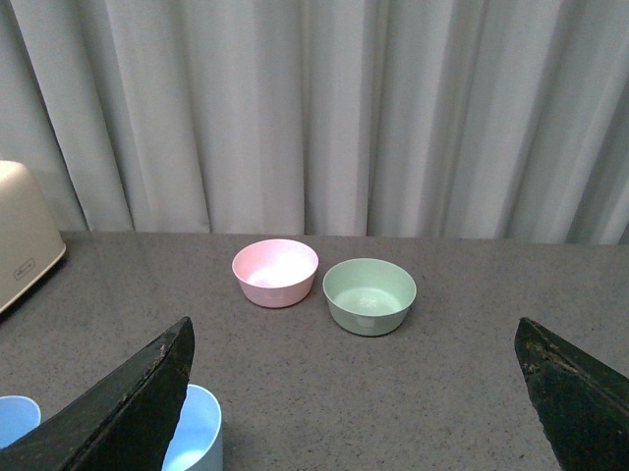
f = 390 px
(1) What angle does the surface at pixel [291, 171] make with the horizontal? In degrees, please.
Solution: 88
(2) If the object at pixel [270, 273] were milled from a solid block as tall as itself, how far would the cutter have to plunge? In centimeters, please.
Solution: 4.4
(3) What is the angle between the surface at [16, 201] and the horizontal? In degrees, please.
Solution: 90
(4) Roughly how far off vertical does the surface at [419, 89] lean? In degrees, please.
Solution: 2
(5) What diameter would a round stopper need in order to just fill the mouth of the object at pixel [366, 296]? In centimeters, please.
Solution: 11.3
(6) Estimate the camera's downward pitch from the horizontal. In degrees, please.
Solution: 30
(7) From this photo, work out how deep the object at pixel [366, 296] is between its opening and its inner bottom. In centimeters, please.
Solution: 4.2
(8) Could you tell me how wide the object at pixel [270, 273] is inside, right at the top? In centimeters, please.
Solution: 11.8
